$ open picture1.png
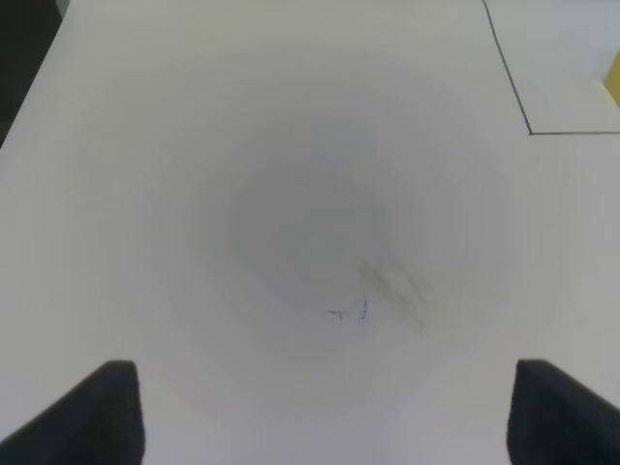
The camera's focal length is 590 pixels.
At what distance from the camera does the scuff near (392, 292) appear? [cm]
42 centimeters

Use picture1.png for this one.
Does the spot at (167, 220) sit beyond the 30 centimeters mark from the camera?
yep

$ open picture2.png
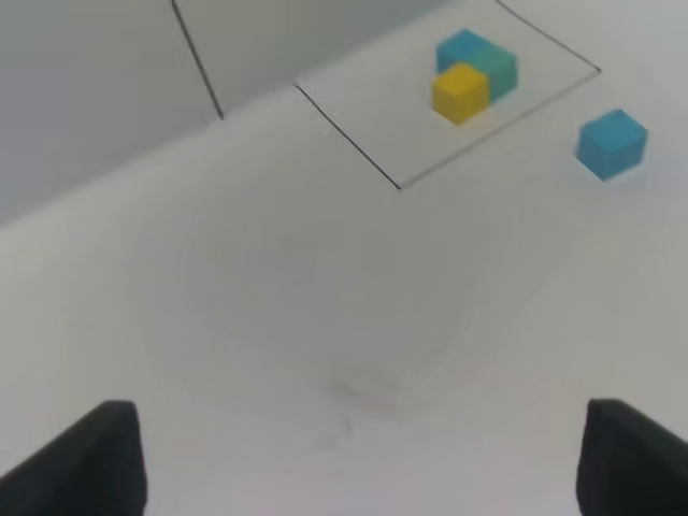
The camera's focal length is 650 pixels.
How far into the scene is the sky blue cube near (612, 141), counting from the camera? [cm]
57 centimeters

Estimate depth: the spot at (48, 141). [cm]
68 centimeters

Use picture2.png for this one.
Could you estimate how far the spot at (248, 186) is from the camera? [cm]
71 centimeters

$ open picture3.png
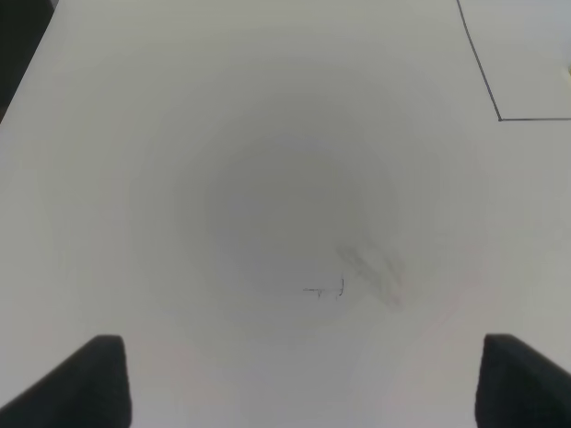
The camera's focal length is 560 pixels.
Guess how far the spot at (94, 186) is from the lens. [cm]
47 centimeters

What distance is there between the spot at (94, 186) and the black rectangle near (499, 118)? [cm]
36 centimeters

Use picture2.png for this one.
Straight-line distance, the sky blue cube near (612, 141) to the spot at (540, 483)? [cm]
30 centimeters

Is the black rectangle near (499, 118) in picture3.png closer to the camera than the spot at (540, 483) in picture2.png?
nope

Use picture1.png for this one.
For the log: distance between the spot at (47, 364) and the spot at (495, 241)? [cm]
32 centimeters

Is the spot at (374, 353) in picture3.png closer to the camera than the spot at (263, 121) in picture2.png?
yep

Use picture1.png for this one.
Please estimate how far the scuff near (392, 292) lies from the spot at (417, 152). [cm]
14 centimeters

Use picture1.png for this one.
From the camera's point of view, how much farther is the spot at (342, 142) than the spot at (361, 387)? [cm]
14 centimeters

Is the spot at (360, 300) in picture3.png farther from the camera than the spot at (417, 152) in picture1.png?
nope

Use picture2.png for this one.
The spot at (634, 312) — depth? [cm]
50 centimeters

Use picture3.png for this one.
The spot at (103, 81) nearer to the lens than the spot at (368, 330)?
nope

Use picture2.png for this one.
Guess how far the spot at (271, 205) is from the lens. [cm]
68 centimeters

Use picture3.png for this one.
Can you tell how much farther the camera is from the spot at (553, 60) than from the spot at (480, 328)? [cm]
18 centimeters

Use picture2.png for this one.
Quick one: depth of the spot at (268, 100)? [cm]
76 centimeters

